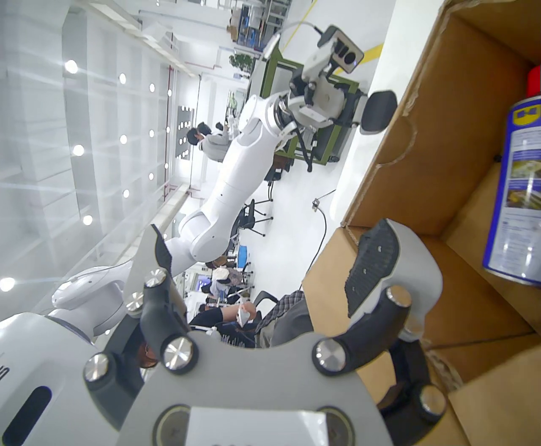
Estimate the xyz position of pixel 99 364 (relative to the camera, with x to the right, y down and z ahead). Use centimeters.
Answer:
(-5.2, 4.7, 6.3)

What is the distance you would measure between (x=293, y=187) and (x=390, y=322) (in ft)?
9.40

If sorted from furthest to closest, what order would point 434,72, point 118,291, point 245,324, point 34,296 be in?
point 34,296
point 245,324
point 118,291
point 434,72

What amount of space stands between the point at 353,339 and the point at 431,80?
0.732 feet

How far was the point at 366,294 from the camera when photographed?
0.08m

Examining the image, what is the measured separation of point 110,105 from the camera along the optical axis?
4062mm

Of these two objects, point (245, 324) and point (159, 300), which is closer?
point (159, 300)

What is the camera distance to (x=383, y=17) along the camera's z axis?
138.8cm

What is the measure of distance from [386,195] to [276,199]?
342.7cm

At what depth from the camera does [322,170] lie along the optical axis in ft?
6.76

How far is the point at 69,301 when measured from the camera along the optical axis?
37.2cm

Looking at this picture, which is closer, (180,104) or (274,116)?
(274,116)

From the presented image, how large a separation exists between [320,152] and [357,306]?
68.05 inches

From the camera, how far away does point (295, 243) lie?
8.007 feet

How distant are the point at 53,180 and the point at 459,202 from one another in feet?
16.25

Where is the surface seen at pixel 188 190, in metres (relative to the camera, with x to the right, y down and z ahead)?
(-1.997, -0.812, 5.694)

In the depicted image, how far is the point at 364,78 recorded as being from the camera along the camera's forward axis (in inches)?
60.32

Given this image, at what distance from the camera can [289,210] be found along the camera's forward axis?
286.5cm

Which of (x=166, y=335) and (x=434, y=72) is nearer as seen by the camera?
(x=166, y=335)

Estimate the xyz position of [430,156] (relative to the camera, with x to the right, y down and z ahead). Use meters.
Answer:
(0.179, -0.066, 0.197)

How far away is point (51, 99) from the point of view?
2.98 metres

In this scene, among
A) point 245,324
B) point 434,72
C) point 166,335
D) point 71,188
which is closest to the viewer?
point 166,335

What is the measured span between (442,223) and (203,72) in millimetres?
6713
